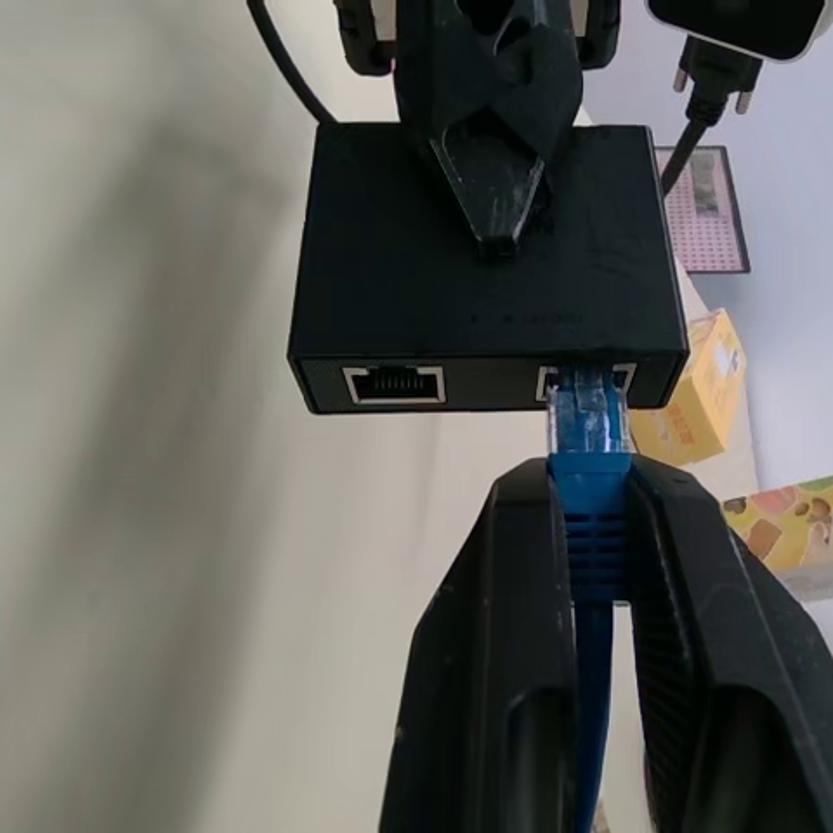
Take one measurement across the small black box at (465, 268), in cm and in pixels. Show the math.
True span: about 6.1 cm
Edge pixels: (301, 268), (674, 268)
Span in pixels = 674 - 301 = 373 px
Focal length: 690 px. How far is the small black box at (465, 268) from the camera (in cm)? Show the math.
Depth = focal length * true span / span in pixels = 690 * 6.1 / 373 = 11.3 cm
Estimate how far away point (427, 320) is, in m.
0.108
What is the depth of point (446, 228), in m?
0.114
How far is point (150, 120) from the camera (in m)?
0.231
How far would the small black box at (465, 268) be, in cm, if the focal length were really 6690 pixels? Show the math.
Depth = focal length * true span / span in pixels = 6690 * 6.1 / 373 = 109.4 cm
